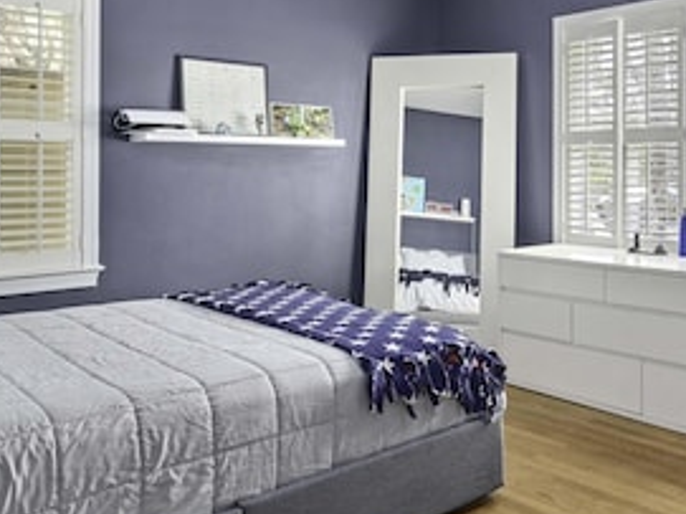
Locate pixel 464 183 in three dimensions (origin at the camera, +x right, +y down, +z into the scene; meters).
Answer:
(0.80, -0.48, 5.03)

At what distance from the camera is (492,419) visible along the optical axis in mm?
2964

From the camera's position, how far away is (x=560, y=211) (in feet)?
15.5

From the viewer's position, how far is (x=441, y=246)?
16.6ft

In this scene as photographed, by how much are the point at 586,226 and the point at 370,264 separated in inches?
56.4

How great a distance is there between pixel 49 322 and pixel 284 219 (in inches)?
76.3

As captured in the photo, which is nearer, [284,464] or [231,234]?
[284,464]

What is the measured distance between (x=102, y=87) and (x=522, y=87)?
2.50 meters

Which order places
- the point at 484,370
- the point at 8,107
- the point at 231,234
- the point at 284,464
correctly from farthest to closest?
the point at 231,234 → the point at 8,107 → the point at 484,370 → the point at 284,464

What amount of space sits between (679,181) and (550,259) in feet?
2.77

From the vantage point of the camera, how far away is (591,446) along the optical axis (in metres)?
3.51

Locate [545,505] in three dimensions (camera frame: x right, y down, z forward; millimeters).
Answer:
(758, 904, 2954)

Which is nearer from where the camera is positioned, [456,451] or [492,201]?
[456,451]

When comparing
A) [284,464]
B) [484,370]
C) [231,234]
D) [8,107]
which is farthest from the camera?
[231,234]

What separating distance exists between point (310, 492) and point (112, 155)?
243cm

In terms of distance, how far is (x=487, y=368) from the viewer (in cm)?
291

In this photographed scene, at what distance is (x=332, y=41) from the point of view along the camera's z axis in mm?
5027

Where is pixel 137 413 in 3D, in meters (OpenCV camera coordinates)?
(-0.52, 0.40, 2.24)

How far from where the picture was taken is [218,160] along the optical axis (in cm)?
463

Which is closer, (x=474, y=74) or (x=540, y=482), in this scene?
(x=540, y=482)

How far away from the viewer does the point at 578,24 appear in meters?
4.51

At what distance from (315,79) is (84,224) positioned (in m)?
1.66

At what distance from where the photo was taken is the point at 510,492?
121 inches
